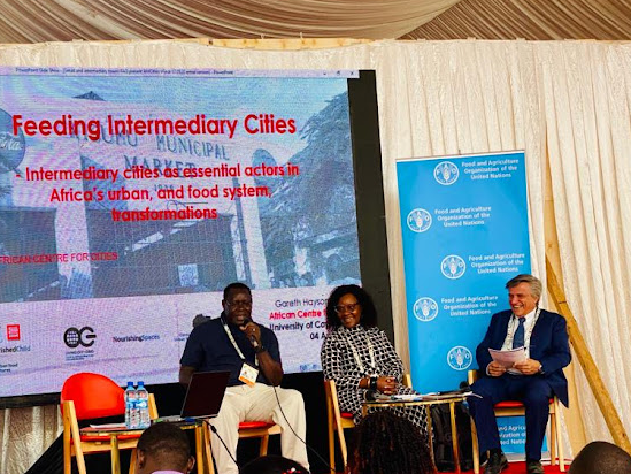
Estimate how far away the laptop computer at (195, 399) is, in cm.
531.2
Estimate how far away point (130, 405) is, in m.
5.383
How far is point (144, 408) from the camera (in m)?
5.383
